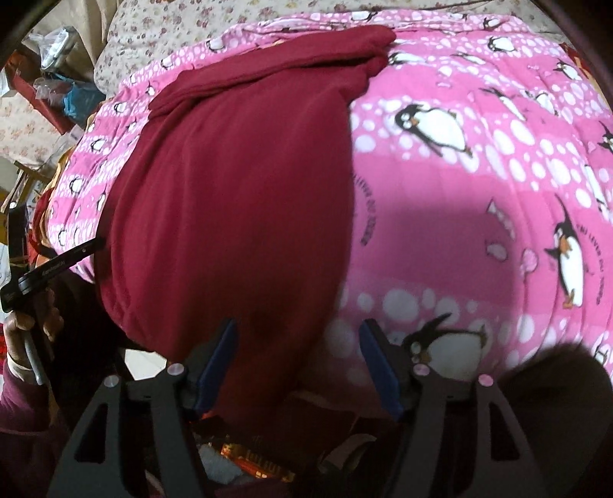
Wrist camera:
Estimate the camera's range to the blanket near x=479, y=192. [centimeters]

The camera is 9.6 cm from the blanket near x=479, y=192.

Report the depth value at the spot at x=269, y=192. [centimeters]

14.4 cm or so.

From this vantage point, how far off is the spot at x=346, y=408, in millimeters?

The depth is 120 mm.

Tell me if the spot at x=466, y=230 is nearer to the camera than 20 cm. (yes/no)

Yes

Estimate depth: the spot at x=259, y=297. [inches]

5.3 in from the camera.

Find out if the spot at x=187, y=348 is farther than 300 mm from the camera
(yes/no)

No

